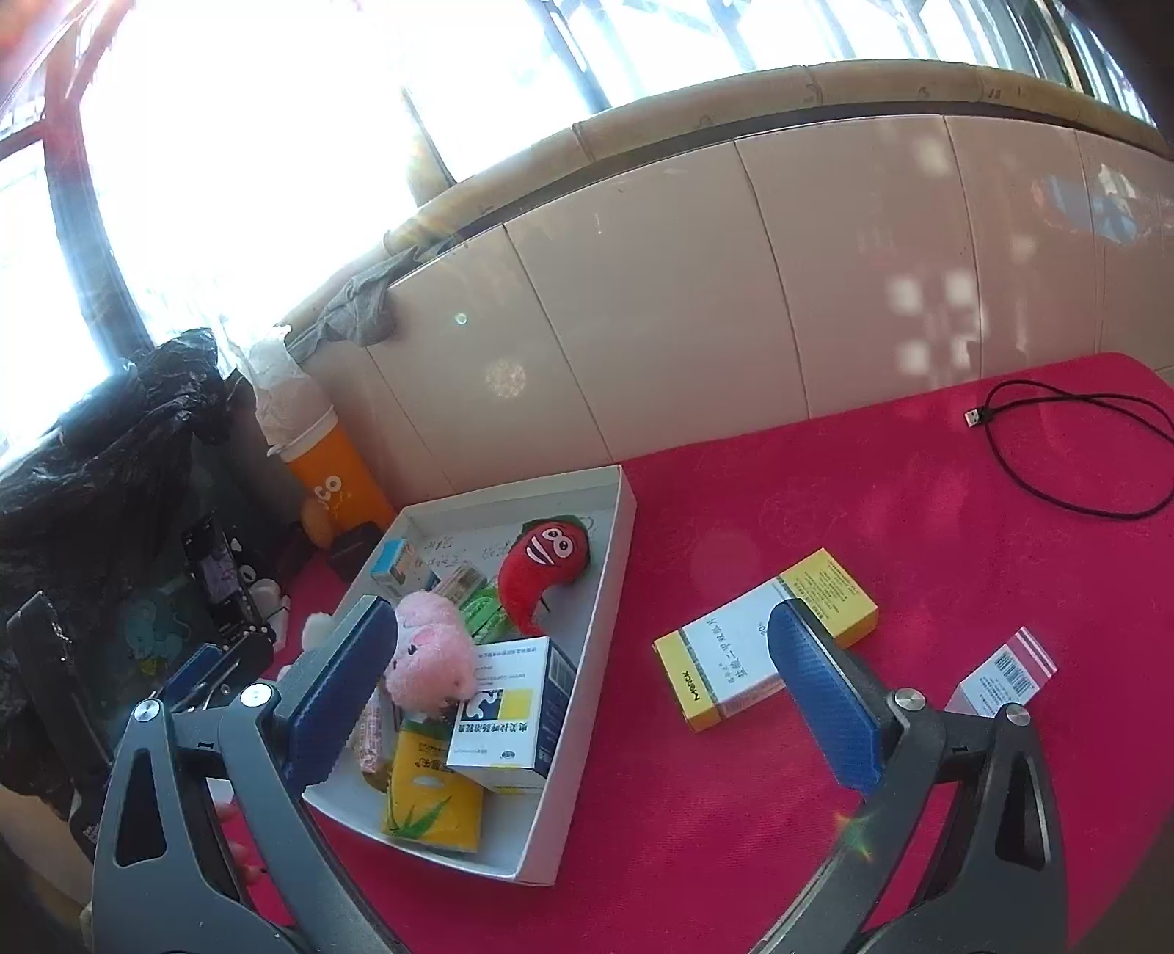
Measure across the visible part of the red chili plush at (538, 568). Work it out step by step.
Actual size ≈ 4.6 cm
Edge pixels: (509, 549), (564, 586)
Size in pixels = √((564 - 509)² + (586 - 549)²) = 66 px
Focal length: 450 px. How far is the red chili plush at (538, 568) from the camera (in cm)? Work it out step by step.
Distance from the camera = focal length · actual size / size in pixels = 450 · 4.6 / 66 = 31.4 cm
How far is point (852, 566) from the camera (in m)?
0.24
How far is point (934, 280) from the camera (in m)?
0.27
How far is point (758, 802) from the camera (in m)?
0.16
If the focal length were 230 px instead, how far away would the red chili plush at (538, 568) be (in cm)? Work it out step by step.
Distance from the camera = focal length · actual size / size in pixels = 230 · 4.6 / 66 = 16.0 cm
